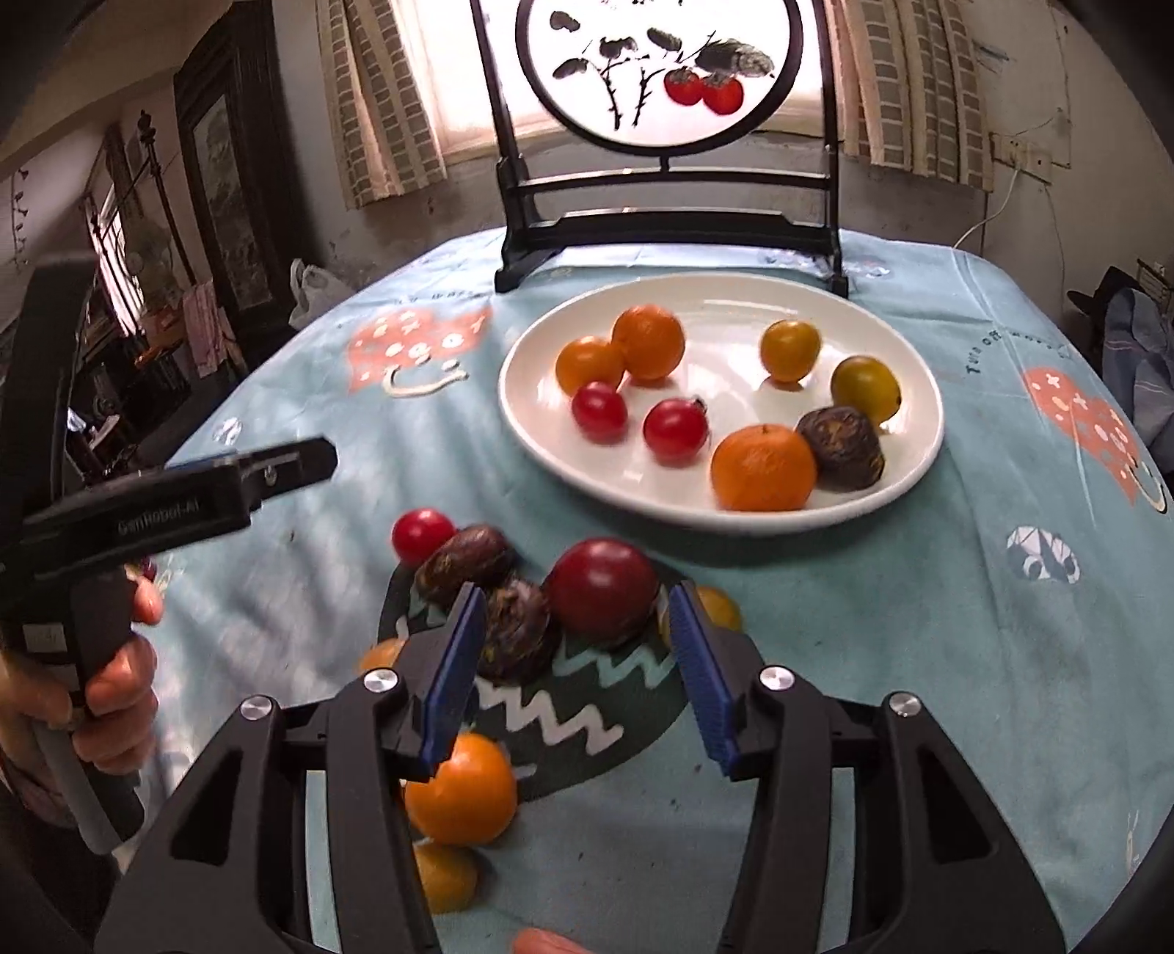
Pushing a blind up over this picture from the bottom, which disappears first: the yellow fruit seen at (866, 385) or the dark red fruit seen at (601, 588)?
the dark red fruit
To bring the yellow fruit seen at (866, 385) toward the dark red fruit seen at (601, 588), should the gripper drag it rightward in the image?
no
